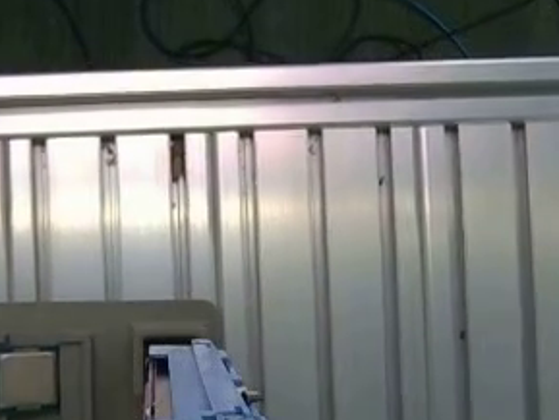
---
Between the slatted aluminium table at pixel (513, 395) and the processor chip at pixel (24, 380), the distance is 28.1 cm.
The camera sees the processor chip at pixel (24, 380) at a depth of 39.9 cm.
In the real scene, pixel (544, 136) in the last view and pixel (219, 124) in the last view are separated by 19.1 cm, point to point.
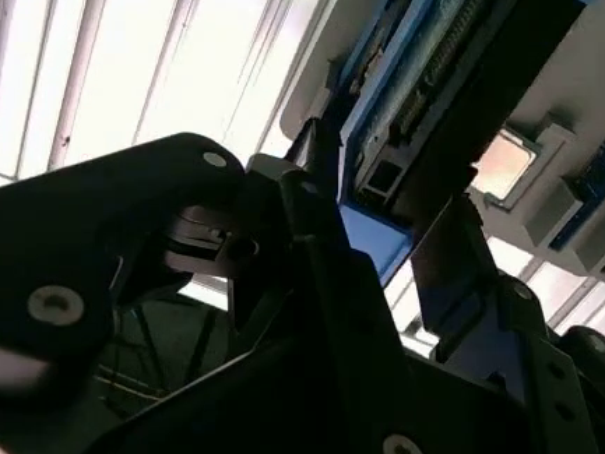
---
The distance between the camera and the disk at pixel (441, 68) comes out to 12.0 cm.
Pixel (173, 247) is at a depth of 10.2 cm.
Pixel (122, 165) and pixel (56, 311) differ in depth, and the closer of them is pixel (56, 311).
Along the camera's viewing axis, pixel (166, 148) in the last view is 10.4 cm out.
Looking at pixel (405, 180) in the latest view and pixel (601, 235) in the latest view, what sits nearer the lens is pixel (405, 180) in the latest view.
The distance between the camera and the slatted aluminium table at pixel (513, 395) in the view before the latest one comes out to 46.1 cm.
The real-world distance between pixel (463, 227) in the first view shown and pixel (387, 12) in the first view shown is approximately 98.5 cm.
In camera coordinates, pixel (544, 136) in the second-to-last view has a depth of 48.2 cm.
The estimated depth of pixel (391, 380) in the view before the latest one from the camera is 45.3 cm.
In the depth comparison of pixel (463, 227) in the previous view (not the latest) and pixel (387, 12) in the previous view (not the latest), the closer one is pixel (463, 227) in the previous view (not the latest).
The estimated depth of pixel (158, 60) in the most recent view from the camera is 28.5 cm.
